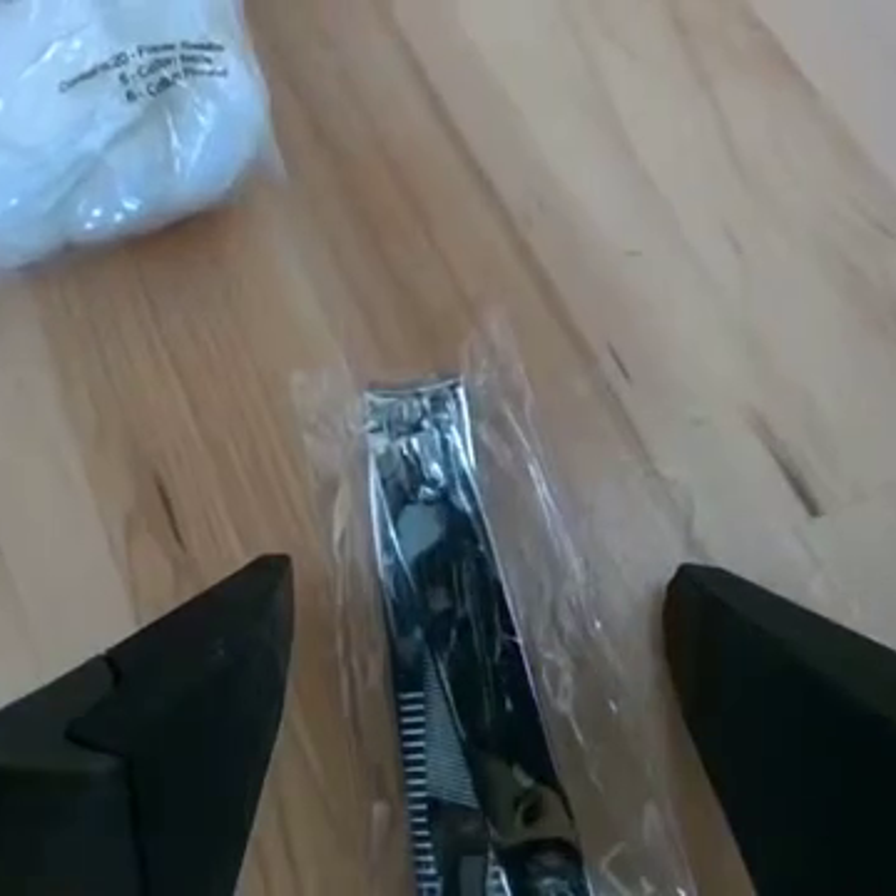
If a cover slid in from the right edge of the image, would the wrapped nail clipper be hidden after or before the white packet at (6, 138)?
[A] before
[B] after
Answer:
[A] before
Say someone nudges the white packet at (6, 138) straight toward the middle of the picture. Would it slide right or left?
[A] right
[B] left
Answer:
[A] right
